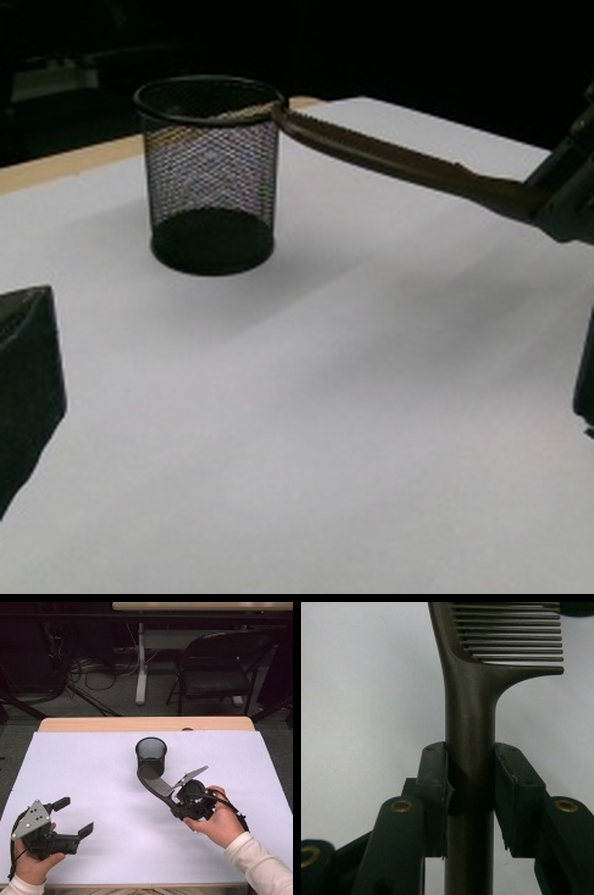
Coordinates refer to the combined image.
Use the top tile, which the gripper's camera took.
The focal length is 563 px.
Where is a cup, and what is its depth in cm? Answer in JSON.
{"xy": [211, 177], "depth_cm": 31.3}
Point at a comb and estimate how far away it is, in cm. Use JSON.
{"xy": [396, 159], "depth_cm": 24.7}
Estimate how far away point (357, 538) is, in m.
0.211
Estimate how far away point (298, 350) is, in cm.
29.8
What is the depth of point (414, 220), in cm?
42.9
